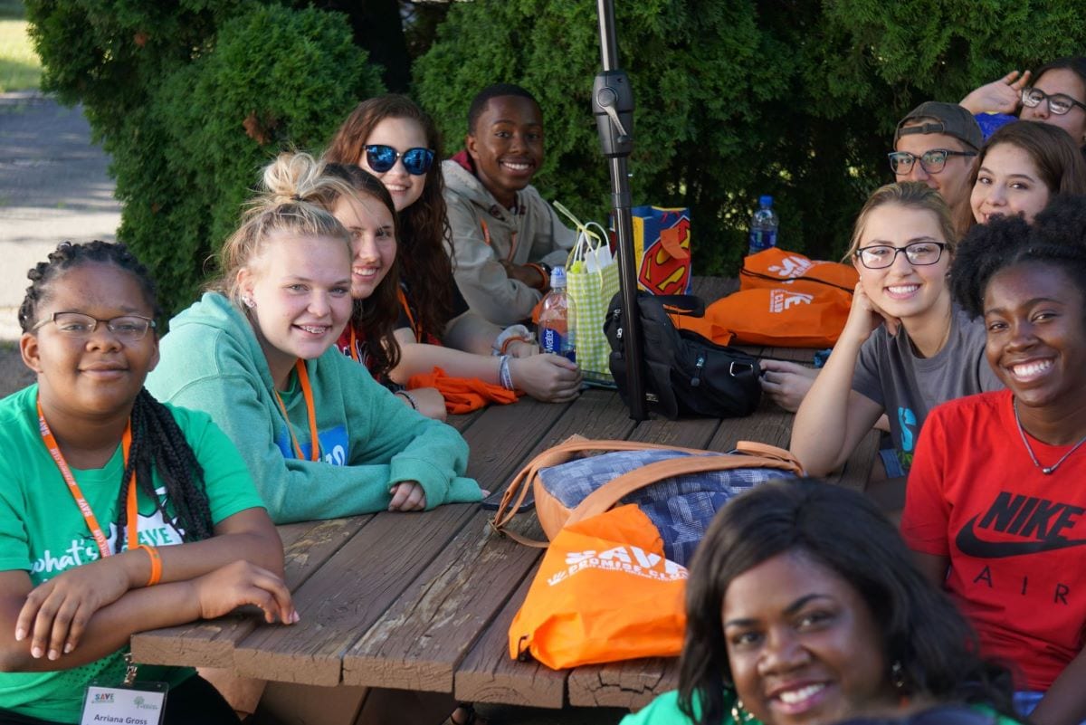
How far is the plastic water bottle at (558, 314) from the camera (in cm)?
427.0
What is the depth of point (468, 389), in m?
4.035
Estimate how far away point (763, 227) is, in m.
5.590
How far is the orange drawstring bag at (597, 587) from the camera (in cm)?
231.2
